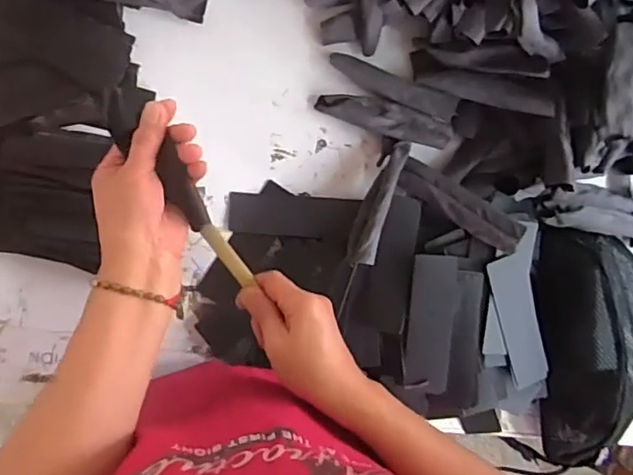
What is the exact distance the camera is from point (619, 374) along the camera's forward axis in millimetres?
687

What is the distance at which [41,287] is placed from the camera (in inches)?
24.73

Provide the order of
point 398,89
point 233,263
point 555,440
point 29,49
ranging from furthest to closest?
point 555,440 > point 398,89 > point 29,49 > point 233,263

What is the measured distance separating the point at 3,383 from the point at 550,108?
0.65m

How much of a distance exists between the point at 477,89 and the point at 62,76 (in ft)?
1.50

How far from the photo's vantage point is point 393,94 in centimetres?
67.0

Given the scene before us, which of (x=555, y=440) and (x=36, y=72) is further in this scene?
(x=555, y=440)

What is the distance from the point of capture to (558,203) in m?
0.69

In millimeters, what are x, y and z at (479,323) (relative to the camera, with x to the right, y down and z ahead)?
(181, 96, 671)

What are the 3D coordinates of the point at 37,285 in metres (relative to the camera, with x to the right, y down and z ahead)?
(-0.306, 0.053, 0.626)

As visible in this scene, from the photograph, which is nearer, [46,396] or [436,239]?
[46,396]

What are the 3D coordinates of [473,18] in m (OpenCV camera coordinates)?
(0.155, -0.218, 0.586)

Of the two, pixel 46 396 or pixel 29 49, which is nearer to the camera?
pixel 46 396

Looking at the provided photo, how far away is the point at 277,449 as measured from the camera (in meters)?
0.36

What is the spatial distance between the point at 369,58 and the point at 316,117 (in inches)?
3.99

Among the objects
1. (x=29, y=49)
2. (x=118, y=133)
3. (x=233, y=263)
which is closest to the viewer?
(x=118, y=133)

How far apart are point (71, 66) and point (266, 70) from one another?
0.21 meters

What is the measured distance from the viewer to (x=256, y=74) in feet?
2.18

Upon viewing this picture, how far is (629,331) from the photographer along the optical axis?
72.1 cm

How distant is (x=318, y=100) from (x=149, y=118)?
0.28 m

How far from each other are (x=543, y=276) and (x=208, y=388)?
44.8 centimetres

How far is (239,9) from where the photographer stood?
0.65 m

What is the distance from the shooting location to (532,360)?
0.71m
